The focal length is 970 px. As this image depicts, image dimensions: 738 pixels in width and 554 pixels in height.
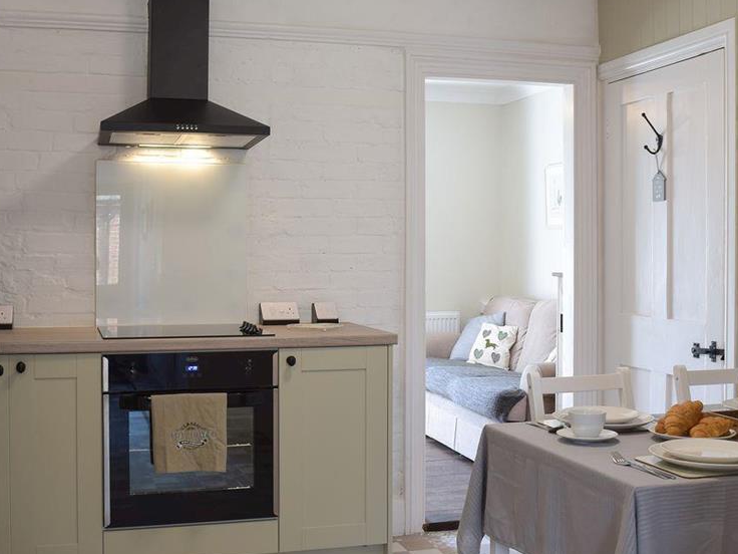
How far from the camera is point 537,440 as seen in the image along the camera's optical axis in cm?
244

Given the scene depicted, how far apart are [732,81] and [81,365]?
8.65ft

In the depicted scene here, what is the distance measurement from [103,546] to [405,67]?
2.37 meters

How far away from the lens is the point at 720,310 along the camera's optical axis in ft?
12.5

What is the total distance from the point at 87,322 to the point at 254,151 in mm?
1000

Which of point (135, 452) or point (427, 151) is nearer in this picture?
point (135, 452)

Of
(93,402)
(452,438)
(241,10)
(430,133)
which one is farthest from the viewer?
(430,133)

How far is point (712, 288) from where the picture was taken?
152 inches

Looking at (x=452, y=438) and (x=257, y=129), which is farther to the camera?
(x=452, y=438)

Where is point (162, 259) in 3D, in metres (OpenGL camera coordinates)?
(-0.86, 0.07, -4.08)

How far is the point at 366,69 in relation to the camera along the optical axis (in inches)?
170

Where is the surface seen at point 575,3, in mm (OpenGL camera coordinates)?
(963, 1277, -4587)

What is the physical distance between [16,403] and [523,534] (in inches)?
71.5

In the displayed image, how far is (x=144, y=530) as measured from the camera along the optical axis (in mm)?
3429

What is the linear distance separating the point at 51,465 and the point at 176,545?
0.53 meters

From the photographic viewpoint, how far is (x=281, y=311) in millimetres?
4140

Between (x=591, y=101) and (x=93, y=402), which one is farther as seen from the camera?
(x=591, y=101)

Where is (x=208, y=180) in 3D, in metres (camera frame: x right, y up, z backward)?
(-0.68, 0.41, -4.12)

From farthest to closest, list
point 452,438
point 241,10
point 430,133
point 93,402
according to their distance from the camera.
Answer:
point 430,133 → point 452,438 → point 241,10 → point 93,402

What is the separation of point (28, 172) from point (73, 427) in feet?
3.77

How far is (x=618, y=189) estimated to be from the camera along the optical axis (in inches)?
178

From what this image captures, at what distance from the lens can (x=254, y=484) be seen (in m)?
3.54

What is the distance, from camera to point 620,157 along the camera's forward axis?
4.50 meters
